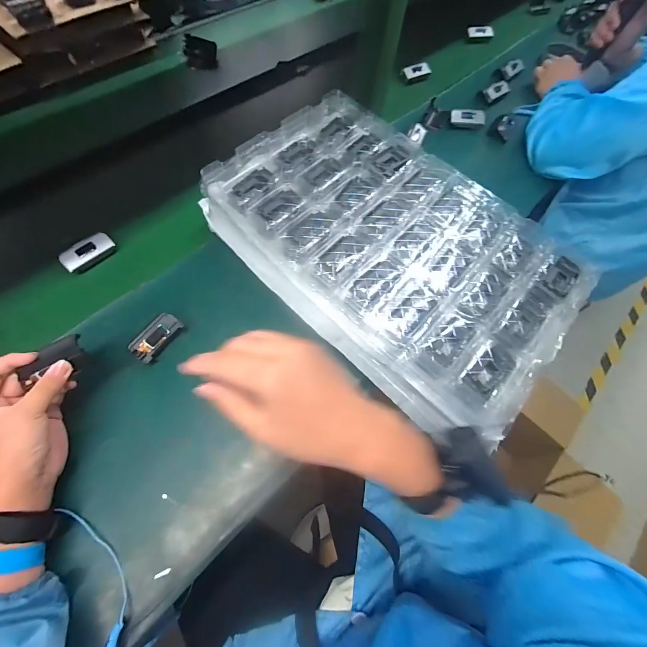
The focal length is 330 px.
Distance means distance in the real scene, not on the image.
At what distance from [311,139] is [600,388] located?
1.399 metres

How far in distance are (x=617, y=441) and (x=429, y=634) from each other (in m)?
1.179

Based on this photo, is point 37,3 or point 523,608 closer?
point 523,608

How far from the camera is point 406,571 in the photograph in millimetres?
453

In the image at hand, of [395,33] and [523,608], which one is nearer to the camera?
[523,608]

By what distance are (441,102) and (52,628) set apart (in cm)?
103.6

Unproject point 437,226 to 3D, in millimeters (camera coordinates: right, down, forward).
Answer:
(168, -143, 478)

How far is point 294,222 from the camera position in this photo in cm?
45.9

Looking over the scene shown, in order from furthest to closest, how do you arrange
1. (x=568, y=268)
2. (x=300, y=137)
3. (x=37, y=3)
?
1. (x=37, y=3)
2. (x=300, y=137)
3. (x=568, y=268)

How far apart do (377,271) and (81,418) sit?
16.52 inches

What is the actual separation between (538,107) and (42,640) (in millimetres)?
1112

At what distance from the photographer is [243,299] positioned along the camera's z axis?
529 millimetres

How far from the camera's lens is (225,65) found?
815mm

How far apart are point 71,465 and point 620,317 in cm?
181.0

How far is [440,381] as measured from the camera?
391 millimetres

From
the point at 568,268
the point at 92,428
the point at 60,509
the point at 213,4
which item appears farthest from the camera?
the point at 213,4

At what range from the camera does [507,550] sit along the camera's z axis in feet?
0.937

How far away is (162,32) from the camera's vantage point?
83.5 cm

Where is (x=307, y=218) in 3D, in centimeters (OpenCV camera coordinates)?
(-2.2, -15.1, 46.5)

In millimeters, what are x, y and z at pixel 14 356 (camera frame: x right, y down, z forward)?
(-346, 37, 365)

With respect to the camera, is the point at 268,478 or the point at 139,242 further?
the point at 139,242

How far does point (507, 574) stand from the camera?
284 millimetres

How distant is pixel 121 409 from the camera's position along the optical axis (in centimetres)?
42.9
